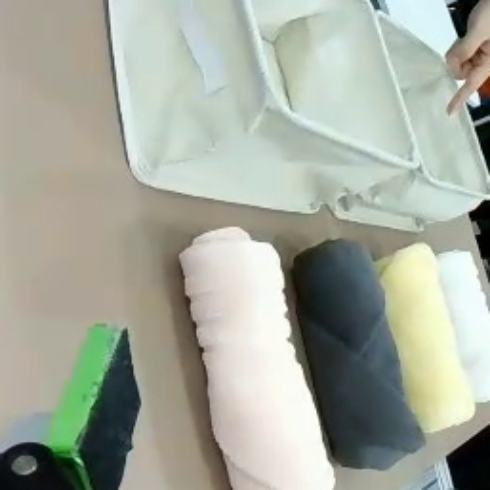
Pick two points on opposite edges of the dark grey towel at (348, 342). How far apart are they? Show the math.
True size ≈ 21.0 cm
Endpoints: (321, 244), (384, 468)
Size in pixels = sqrt((384 - 321)^2 + (468 - 244)^2) = 233 px
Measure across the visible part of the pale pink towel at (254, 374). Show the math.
True size ≈ 6.7 cm
Endpoints: (208, 386), (299, 363)
Size in pixels = sqrt((299 - 208)^2 + (386 - 363)^2) = 94 px
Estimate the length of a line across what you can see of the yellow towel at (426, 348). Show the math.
True size ≈ 20.8 cm
Endpoints: (400, 250), (448, 427)
Size in pixels = sqrt((448 - 400)^2 + (427 - 250)^2) = 183 px
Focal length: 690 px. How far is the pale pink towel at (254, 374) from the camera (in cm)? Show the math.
Distance = focal length * true size / size in pixels = 690 * 6.7 / 94 = 49.2 cm
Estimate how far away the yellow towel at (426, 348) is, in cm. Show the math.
Distance = focal length * true size / size in pixels = 690 * 20.8 / 183 = 78.4 cm
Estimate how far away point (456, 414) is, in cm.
72.1
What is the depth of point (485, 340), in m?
0.856
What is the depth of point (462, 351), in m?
0.836
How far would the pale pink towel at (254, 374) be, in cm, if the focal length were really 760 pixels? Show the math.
Distance = focal length * true size / size in pixels = 760 * 6.7 / 94 = 54.2 cm
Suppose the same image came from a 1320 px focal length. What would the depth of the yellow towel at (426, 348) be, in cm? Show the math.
Distance = focal length * true size / size in pixels = 1320 * 20.8 / 183 = 150.0 cm
